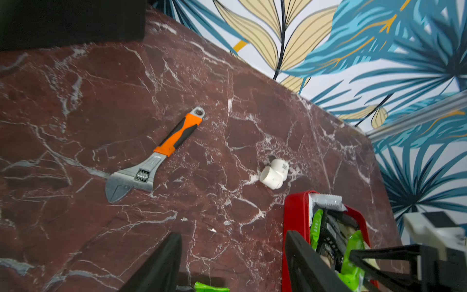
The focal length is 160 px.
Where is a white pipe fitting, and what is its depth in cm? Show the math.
Location: (273, 177)
Edge pixels: (267, 185), (283, 160)
Size in the image = √((283 - 267)² + (185 - 160)²) = 30 px
Actual size ≈ 6.2 cm
Depth = focal length · actual size / size in the image = 160 · 6.2 / 30 = 33.1 cm
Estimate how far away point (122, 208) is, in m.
0.220
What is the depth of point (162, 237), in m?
0.228
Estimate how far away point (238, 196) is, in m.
0.305
